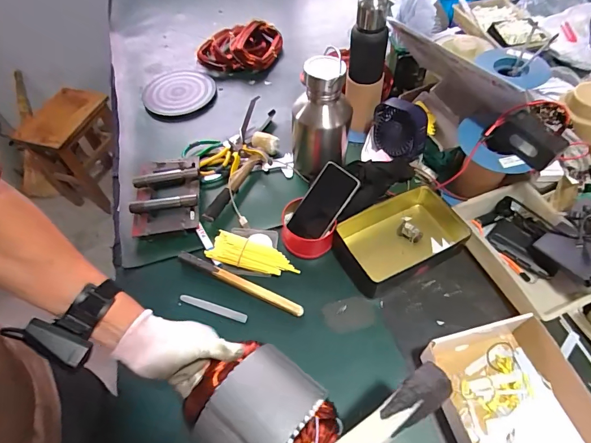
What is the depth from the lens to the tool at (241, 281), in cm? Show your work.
Edge pixels: (179, 253), (303, 313)
Physical size across the view ≈ 25.4 cm
Size in the image = √((303 - 179)² + (313 - 253)²) = 138 px
Focal length ≈ 380 px
Depth = focal length × physical size / size in the image = 380 × 25.4 / 138 = 69.9 cm
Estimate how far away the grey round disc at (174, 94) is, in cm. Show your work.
Edge pixels: (142, 101), (216, 85)
Physical size across the view ≈ 20.9 cm
Size in the image = √((216 - 142)² + (101 - 85)²) = 76 px
Depth = focal length × physical size / size in the image = 380 × 20.9 / 76 = 104.5 cm
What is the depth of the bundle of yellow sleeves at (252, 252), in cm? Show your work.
Edge pixels: (214, 243), (300, 273)
Physical size across the view ≈ 17.2 cm
Size in the image = √((300 - 214)² + (273 - 243)²) = 91 px
Depth = focal length × physical size / size in the image = 380 × 17.2 / 91 = 71.8 cm
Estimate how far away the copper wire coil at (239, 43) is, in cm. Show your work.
Edge pixels: (198, 62), (282, 37)
Physical size across the view ≈ 25.3 cm
Size in the image = √((282 - 198)² + (62 - 37)²) = 88 px
Depth = focal length × physical size / size in the image = 380 × 25.3 / 88 = 109.2 cm
